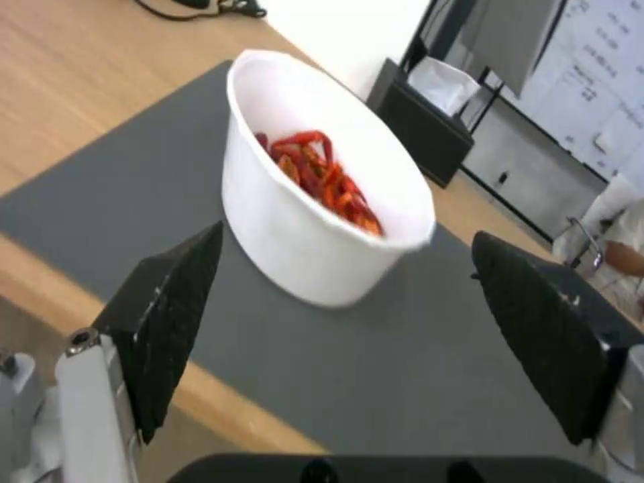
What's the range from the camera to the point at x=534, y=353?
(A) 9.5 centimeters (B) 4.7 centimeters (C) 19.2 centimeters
A
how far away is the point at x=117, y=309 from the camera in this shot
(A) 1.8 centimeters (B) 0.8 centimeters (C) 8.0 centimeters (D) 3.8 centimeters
C
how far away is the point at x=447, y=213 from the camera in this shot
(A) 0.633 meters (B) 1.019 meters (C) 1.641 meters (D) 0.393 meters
A
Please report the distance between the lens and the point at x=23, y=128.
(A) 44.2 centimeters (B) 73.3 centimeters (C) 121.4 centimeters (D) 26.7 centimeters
D
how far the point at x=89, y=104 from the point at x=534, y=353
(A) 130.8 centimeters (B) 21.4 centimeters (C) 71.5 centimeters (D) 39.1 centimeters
D
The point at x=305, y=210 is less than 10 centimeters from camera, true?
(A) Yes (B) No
B
